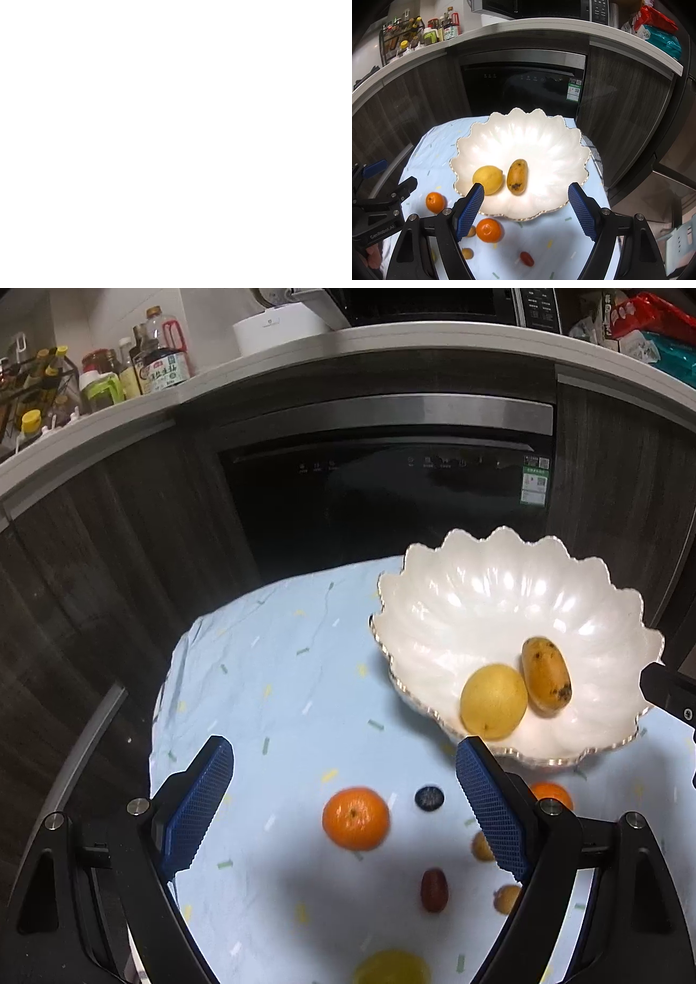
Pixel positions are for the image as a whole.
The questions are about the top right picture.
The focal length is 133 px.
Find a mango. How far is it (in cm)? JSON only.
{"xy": [517, 177], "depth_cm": 22.8}
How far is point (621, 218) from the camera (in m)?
0.061
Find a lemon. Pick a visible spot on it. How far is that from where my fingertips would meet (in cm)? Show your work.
Where the fingertips would meet: at (527, 184), depth ≈ 12.9 cm
Lemon: at (488, 180), depth ≈ 22.2 cm
Forward = object depth - fingertip depth = 22.2 - 12.9 = 9.3 cm
Right of the fingertips ≈ -6.7 cm
Down from the fingertips ≈ 1.9 cm
Total distance = sqrt(forward^2 + right^2 + down^2) = sqrt(9.3^2 + (-6.7)^2 + 1.9^2) = 11.6 cm
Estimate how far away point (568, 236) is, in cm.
19.2
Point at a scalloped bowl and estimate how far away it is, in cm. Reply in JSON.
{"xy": [546, 137], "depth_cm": 33.9}
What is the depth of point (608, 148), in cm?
49.2
